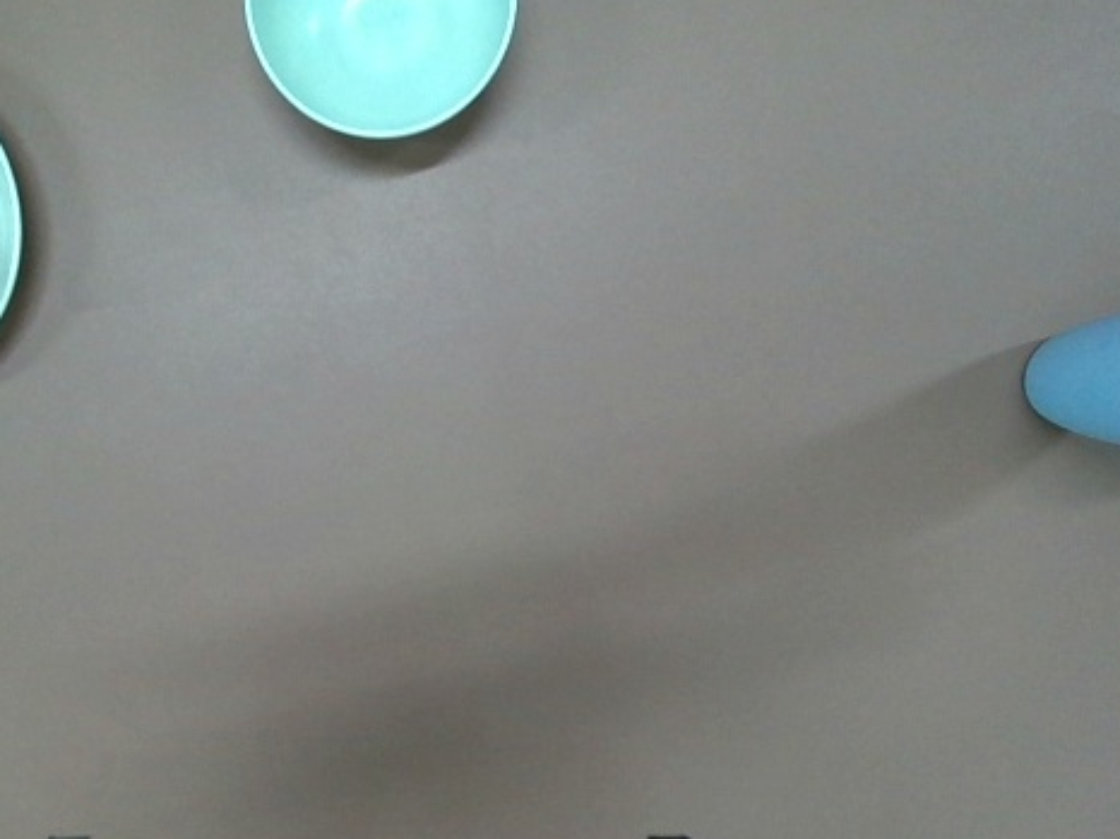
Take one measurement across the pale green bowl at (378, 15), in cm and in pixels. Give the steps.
True size ≈ 13.1 cm
Edge pixels: (248, 27), (510, 27)
Size in pixels = 510 - 248 = 262 px
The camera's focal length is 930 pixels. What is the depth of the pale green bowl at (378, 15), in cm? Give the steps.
Distance from the camera = focal length · true size / size in pixels = 930 · 13.1 / 262 = 46.5 cm
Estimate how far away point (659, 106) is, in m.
0.51
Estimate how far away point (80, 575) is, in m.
0.55
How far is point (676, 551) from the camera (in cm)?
55.0
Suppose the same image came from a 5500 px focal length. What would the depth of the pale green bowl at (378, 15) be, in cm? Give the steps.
Distance from the camera = focal length · true size / size in pixels = 5500 · 13.1 / 262 = 275.0 cm
